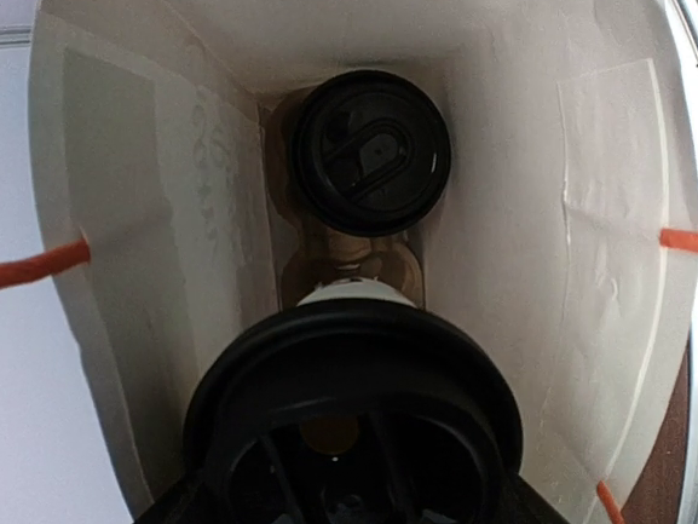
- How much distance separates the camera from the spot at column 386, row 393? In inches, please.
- 2.8 inches
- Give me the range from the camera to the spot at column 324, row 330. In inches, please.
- 3.4 inches
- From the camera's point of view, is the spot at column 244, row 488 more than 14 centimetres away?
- No
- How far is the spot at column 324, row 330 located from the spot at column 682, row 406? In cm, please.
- 28.6 centimetres
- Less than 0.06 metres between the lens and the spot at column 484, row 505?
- No
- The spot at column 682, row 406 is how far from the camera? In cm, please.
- 21.0 centimetres
